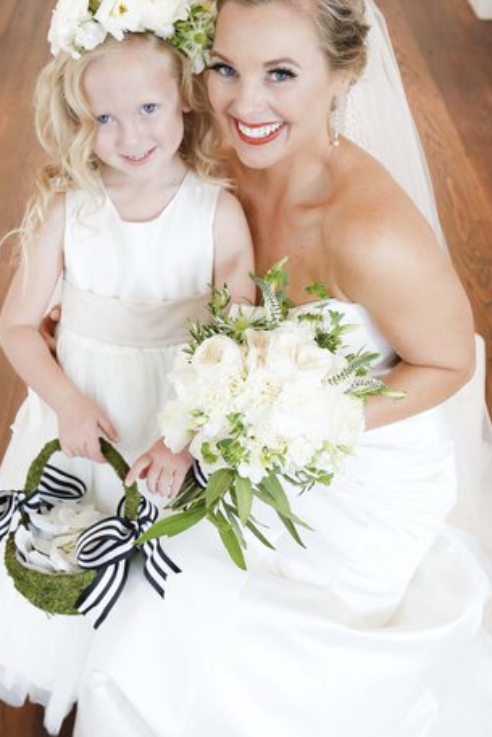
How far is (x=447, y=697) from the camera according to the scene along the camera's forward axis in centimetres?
227

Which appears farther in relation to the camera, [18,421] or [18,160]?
[18,160]

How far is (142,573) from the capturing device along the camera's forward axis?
6.55 ft

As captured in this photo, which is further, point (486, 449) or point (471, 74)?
point (471, 74)

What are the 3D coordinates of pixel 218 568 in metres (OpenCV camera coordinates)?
(-0.04, 0.32, 2.01)

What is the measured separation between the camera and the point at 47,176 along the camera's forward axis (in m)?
2.10

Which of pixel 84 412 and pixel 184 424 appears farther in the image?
pixel 84 412

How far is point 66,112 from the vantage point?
201 centimetres

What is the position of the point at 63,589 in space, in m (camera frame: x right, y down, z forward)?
(-0.28, 0.34, 1.89)

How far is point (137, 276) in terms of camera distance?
6.95ft

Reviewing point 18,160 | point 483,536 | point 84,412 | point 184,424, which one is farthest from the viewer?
point 18,160

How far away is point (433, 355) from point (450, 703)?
0.68 metres

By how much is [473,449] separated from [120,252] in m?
0.89

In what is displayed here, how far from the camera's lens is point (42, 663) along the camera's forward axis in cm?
227

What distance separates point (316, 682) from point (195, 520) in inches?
15.1

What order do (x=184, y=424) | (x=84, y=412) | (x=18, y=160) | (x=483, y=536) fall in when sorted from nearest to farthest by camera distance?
(x=184, y=424) → (x=84, y=412) → (x=483, y=536) → (x=18, y=160)

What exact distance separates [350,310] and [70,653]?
0.80m

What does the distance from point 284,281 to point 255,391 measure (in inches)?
7.7

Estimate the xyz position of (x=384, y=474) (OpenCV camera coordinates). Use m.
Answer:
(0.24, 0.18, 2.15)

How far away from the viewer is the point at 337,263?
6.55 feet

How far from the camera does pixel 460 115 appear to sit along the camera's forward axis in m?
4.61

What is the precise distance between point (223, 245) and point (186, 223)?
0.07m

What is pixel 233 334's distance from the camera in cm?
175
